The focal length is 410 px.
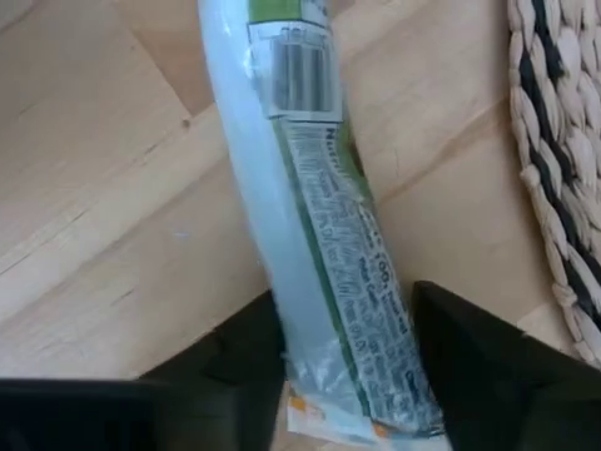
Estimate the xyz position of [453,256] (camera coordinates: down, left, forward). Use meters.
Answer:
(0.008, -0.041, 0.108)

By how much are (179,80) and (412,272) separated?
3.10 inches

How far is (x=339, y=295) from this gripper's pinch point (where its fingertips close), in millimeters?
27

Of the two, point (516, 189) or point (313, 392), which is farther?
point (516, 189)

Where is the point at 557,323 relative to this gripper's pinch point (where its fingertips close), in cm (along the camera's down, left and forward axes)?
(0.7, -6.0, 0.0)

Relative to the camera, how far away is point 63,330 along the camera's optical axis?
10.7cm

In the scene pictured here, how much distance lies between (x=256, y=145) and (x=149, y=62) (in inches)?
1.74

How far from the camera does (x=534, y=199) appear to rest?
0.348ft

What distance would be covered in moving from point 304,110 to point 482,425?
6.5 cm

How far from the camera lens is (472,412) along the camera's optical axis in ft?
0.222

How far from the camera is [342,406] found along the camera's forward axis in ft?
0.274

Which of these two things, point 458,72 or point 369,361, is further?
point 458,72

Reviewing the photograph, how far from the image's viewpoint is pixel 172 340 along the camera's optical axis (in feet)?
0.354

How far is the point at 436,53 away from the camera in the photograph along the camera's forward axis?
0.105 m

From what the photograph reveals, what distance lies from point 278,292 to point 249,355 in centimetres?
2.3

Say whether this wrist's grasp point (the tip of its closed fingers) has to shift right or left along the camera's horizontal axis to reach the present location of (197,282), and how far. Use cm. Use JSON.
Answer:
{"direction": "left", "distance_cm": 3.8}

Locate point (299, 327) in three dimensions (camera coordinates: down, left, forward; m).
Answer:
(0.021, 0.000, 0.085)

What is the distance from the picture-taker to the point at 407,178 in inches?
4.20

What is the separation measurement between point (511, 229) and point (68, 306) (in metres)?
0.120

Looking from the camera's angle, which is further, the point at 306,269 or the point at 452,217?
the point at 452,217

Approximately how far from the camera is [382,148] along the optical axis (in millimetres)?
106

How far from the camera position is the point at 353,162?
0.090 m

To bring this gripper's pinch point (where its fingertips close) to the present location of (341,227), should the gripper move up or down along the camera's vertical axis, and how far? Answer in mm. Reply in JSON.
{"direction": "up", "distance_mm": 20}

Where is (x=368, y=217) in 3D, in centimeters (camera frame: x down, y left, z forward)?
(-0.2, -1.5, 8.9)
